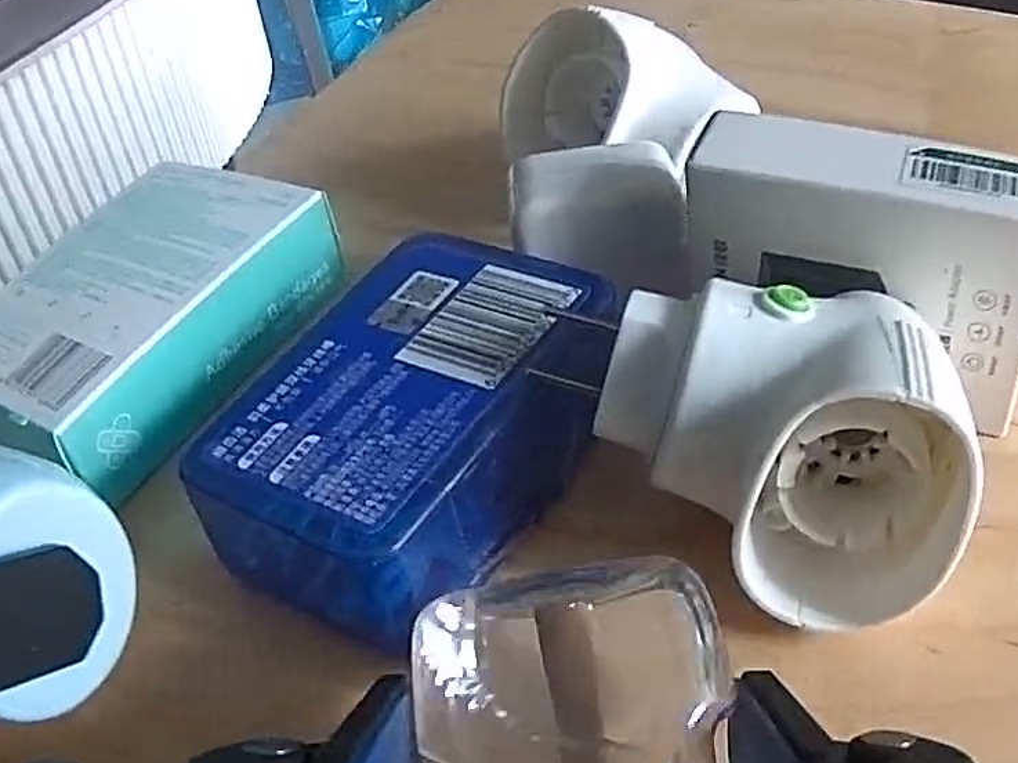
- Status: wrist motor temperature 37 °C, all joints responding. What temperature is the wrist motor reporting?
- The wrist motor is reporting 37 °C.
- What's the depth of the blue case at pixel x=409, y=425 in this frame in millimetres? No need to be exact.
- 191 millimetres
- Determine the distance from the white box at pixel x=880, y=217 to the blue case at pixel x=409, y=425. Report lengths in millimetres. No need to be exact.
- 99 millimetres
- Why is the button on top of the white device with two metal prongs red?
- The button on that white device is actually green, not red.
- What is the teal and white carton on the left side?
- It is a box of adhesive bandages, going by the printing on its side.
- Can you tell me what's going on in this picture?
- Several household items sit together on a light wooden surface, including cartons, a translucent blue plastic container and white plastic devices with wide round openings. A clear block-like piece with dark parts on either side shows at the bottom edge, and a white ridged object stands in the upper left.
